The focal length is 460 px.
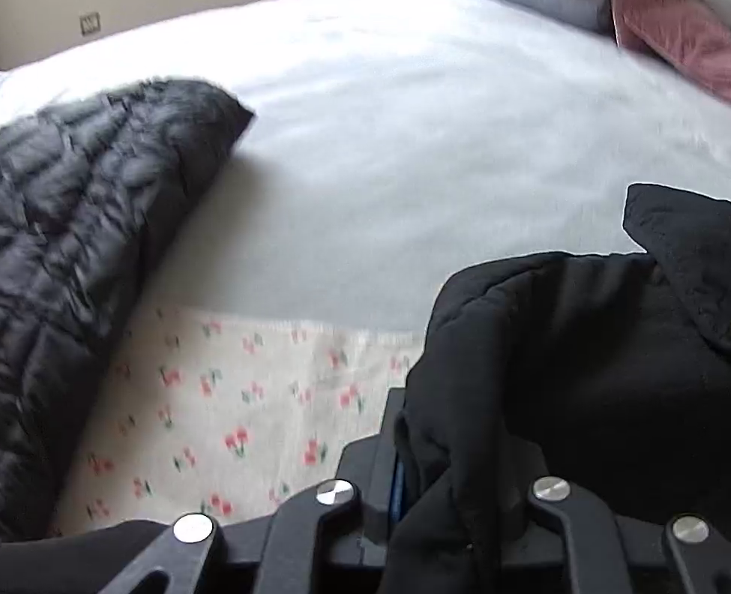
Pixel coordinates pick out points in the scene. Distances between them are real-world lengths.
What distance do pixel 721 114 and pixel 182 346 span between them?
3.704ft

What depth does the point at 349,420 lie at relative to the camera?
0.263 metres

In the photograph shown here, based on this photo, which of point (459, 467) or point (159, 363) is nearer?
point (459, 467)

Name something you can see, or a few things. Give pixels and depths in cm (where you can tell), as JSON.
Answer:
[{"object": "black jacket", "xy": [720, 401]}, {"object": "floral sheet", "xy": [233, 416], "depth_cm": 25.9}, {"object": "black quilted coat", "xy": [8, 304]}, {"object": "pink pillow", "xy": [720, 56], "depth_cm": 81.7}, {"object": "bed", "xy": [420, 139], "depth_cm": 49.6}]

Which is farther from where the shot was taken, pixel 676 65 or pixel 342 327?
pixel 676 65

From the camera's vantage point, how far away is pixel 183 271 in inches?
13.10

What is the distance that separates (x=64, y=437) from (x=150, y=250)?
138mm

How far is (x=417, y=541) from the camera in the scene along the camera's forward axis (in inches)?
2.72

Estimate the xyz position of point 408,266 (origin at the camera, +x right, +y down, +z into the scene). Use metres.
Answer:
(0.032, -0.023, 0.351)

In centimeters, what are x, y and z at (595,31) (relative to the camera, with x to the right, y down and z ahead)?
(59.7, -73.5, 100.4)

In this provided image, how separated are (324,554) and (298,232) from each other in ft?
1.047

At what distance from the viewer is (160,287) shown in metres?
0.322

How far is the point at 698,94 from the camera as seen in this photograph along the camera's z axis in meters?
0.820

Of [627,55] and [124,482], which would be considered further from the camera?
[627,55]

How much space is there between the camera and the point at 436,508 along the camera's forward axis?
7.3 centimetres

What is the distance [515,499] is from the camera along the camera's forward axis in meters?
0.076

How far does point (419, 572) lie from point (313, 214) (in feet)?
1.131

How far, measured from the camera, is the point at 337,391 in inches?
10.87
